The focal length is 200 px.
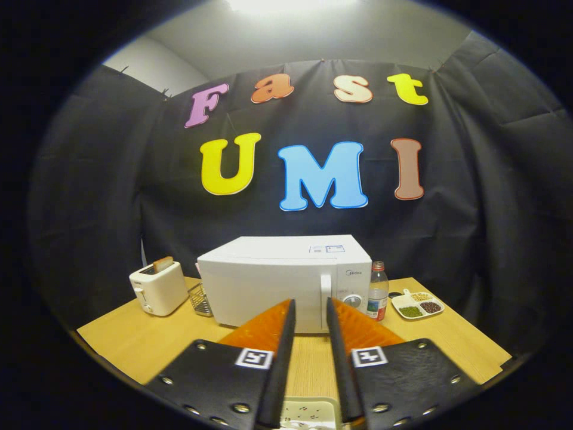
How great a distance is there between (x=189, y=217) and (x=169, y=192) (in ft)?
0.668

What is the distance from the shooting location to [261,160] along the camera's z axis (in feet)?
2.662

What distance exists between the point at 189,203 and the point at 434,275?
1184mm

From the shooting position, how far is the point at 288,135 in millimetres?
785

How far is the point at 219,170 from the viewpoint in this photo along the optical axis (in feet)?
2.774

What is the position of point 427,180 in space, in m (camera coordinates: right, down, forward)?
(0.578, -0.178, 0.653)

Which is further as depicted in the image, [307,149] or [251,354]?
[307,149]

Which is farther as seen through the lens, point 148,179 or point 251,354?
point 148,179

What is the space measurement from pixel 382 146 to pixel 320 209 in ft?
1.318

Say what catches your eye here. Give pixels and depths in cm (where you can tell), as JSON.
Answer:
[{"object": "white microwave", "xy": [285, 278], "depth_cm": 37.8}, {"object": "tabletop", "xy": [123, 340]}, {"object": "pale dish", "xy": [308, 413]}]

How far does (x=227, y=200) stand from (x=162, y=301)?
0.548 metres

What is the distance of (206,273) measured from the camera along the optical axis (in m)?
0.414

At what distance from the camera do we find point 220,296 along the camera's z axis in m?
0.417

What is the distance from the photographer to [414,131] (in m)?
0.658

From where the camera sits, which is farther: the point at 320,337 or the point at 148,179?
the point at 148,179

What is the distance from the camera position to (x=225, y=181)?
0.841 meters

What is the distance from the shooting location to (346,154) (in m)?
0.724

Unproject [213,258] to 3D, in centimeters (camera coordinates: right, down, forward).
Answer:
(-16.8, 11.0, 41.5)
